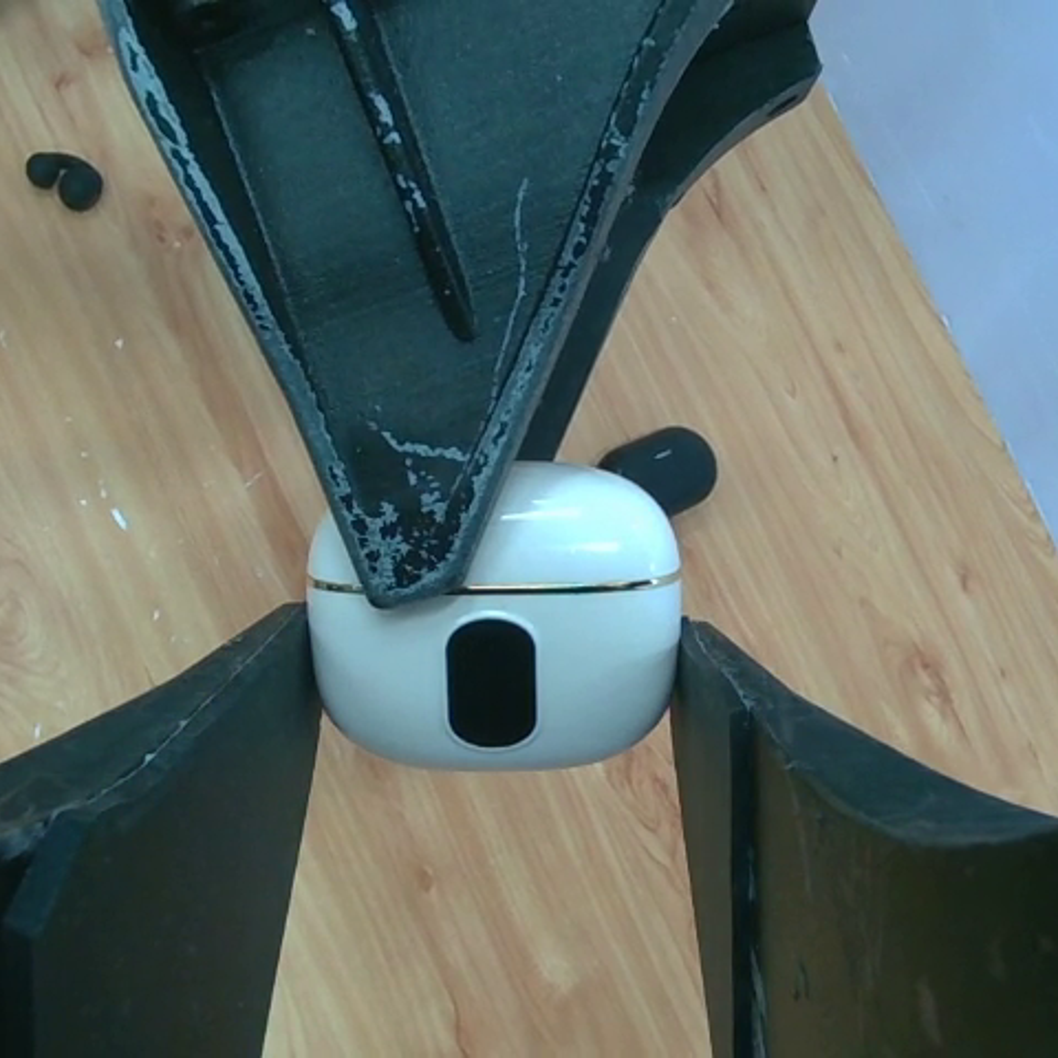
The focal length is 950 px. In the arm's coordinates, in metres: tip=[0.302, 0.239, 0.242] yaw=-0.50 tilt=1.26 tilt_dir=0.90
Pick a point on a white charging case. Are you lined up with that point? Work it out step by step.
White charging case: pixel (505, 677)
Going straight down, the gripper lands at: (495, 637)
Error right in the picture: about -0.007 m
Error up in the picture: about -0.010 m
Picture right, in the arm's axes = (cos(yaw), sin(yaw)) = (cos(-0.50), sin(-0.50)) = (0.878, -0.479)
Picture up, in the arm's axes = (-sin(yaw), cos(yaw)) = (0.479, 0.878)
Move = error right * picture right + error up * picture up = -0.007 * (0.878, -0.479) + (-0.010) * (0.479, 0.878) = (-0.011, -0.005) m
New position = tip + move = (0.302, 0.239) + (-0.011, -0.005) = (0.291, 0.234) m
Length of the move = sqrt((-0.011)^2 + (-0.005)^2) = 0.012 m
Lined up (within 0.02 m)? 0.012 < 0.02, so yes
